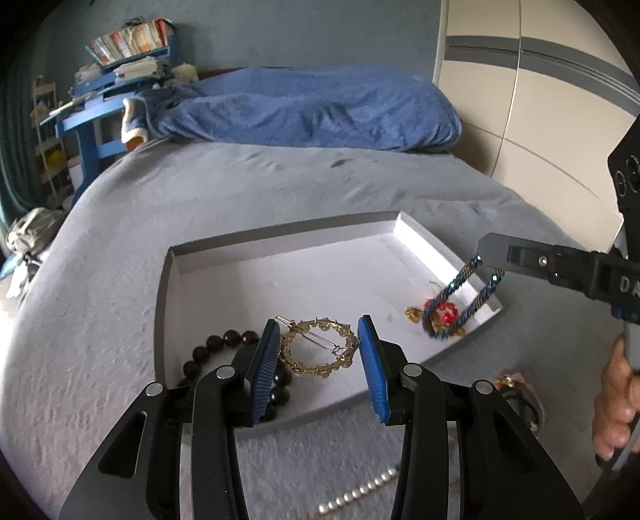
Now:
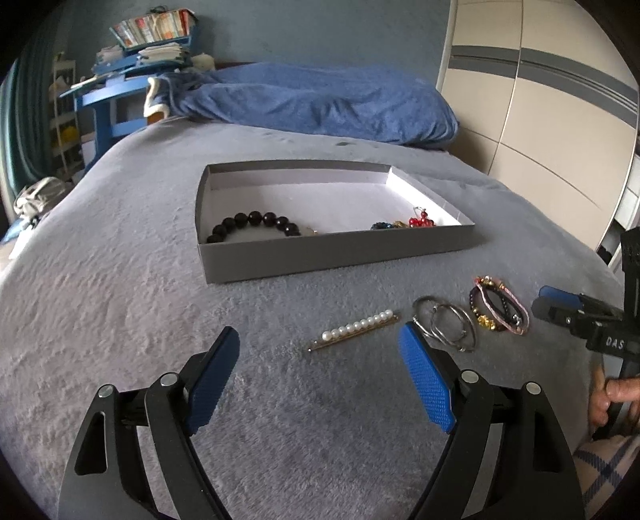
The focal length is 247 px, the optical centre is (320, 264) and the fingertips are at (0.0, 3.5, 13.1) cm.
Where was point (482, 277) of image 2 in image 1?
[503, 375]
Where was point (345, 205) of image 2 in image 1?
[342, 284]
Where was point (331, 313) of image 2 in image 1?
[328, 479]
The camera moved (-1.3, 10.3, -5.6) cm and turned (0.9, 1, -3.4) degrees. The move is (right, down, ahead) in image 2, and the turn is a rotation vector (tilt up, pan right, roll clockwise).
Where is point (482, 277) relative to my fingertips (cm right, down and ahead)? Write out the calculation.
Match in image 1: (503, 375)
Lens distortion: too large to triangulate
Estimated depth: about 22.7 cm
Right of the camera: about 17.6 cm
Down from the camera: about 1.4 cm
Offset = (right, down, depth) - fingertips = (17.6, 1.4, 22.7) - (0.0, 3.5, 13.1) = (17.6, -2.1, 9.6) cm
Between the fingers? no
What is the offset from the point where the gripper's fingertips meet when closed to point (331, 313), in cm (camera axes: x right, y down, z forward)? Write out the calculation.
Match in image 1: (328, 479)
Lens distortion: too large to triangulate
Estimated depth: about 16.7 cm
Right of the camera = (x - centre x) * depth / focal length = (331 - 320) * 16.7 / 247 = 0.7 cm
Down from the camera = (y - centre y) * depth / focal length = (313 - 264) * 16.7 / 247 = 3.3 cm
Offset = (right, down, depth) - fingertips = (0.7, 3.3, 16.7) - (0.0, 3.5, 13.1) = (0.7, -0.2, 3.6) cm
Between the fingers? no
